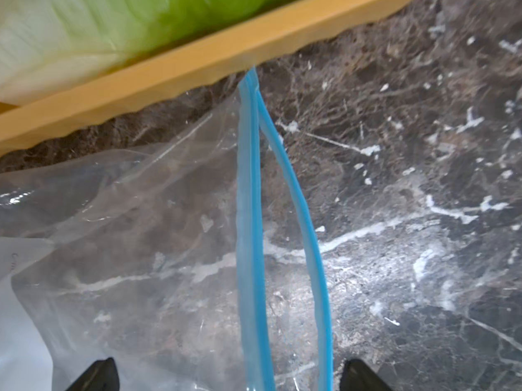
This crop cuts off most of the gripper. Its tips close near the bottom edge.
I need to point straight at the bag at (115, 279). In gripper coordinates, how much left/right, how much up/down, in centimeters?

left by 7.3 centimeters, down by 2.9 centimeters

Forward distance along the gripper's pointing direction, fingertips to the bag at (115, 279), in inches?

3.3 inches

